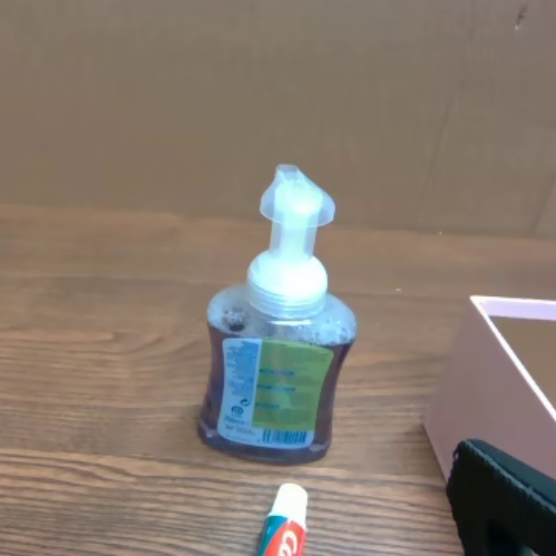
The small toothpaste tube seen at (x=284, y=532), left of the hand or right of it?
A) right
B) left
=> A)
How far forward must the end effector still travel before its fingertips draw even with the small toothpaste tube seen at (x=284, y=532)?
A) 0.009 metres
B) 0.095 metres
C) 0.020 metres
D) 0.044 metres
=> B)
